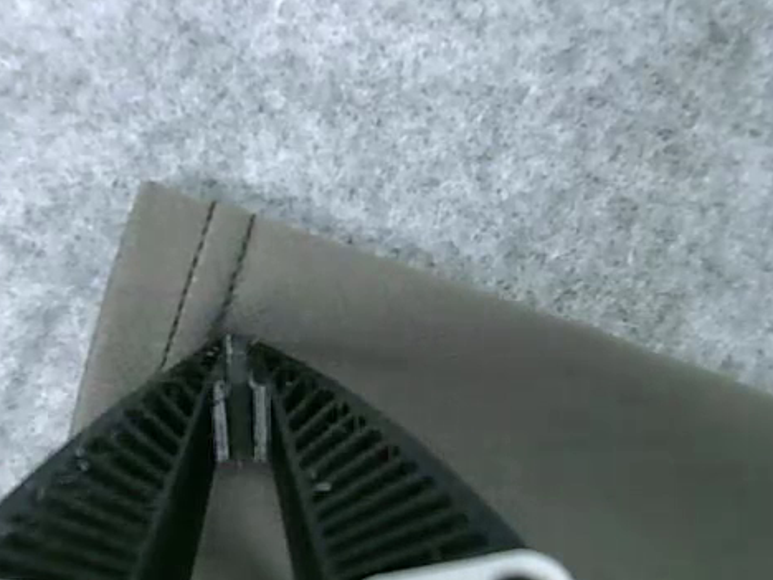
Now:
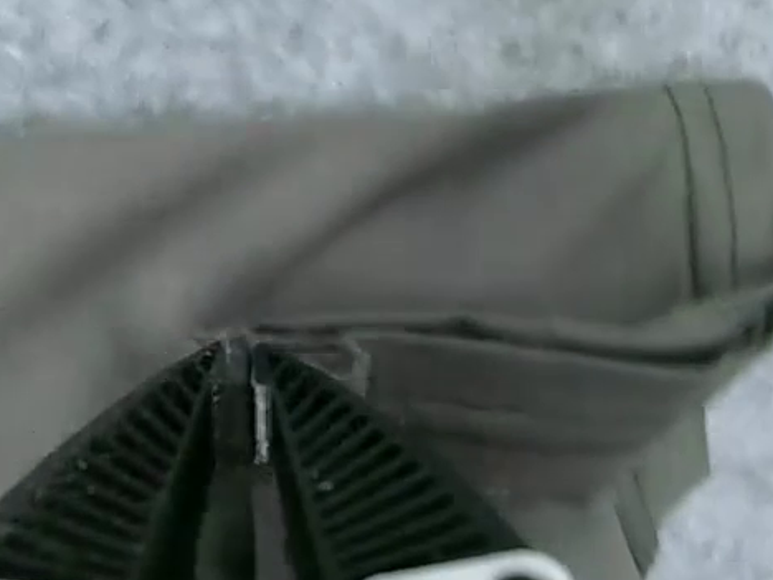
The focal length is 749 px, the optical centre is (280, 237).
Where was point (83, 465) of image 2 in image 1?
on the gripper
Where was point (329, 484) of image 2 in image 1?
on the gripper
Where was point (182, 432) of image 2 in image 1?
on the gripper
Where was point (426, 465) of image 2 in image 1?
on the gripper
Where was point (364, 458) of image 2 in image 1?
on the gripper
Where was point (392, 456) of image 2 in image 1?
on the gripper
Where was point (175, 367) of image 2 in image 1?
on the gripper
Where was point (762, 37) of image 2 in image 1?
out of view
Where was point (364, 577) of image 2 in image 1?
on the gripper
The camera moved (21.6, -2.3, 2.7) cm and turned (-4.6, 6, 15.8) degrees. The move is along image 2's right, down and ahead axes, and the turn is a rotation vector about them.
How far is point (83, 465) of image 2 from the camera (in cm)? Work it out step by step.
Match in image 1: it moves with the camera, so can't triangulate
Depth by eye ≈ 9.3 cm
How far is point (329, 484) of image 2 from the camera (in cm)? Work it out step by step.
Match in image 1: it moves with the camera, so can't triangulate
Depth by eye ≈ 9.0 cm
